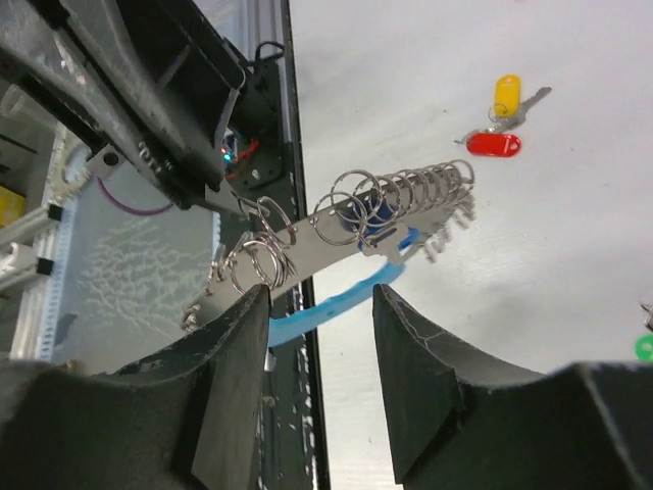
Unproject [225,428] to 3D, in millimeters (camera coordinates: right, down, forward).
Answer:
(-19, 35, 76)

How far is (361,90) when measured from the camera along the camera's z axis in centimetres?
48.0

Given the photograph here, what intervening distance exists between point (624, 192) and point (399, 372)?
324 mm

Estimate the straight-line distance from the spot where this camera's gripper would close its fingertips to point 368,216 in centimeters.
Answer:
4.1

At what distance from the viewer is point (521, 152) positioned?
0.365 m

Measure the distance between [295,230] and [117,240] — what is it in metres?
0.559

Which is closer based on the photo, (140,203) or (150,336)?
(150,336)

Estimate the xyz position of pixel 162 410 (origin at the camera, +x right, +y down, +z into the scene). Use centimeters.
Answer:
(-2.0, 2.0, 4.9)

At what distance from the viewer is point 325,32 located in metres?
0.544

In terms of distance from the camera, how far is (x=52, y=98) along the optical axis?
0.154 metres

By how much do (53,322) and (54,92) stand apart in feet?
2.081

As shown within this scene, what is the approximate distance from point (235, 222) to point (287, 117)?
0.154m

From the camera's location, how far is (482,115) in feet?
1.294

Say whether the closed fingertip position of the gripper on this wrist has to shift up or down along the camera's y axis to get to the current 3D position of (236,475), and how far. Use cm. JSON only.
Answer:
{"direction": "down", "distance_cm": 3.3}

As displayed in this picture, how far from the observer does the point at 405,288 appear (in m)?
0.380

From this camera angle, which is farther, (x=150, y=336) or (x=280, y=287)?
(x=150, y=336)

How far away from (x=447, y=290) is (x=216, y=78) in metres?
0.275

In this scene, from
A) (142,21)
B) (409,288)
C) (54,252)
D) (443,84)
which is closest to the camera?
(142,21)

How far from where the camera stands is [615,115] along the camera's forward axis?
33.5 centimetres

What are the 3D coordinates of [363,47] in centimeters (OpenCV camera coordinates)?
(4.7, -25.1, 50.1)

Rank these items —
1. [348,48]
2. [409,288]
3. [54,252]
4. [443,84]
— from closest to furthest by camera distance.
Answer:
[409,288]
[443,84]
[348,48]
[54,252]

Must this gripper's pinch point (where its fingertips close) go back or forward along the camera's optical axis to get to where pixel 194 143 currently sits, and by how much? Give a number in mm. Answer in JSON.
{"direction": "back", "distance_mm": 48}

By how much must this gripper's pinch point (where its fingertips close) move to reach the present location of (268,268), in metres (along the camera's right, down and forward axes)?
(-0.022, -0.007, 0.016)

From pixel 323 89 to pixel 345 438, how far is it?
408mm

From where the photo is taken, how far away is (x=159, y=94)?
10.3 cm

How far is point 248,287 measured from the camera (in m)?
0.167

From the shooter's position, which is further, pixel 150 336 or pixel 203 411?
pixel 150 336
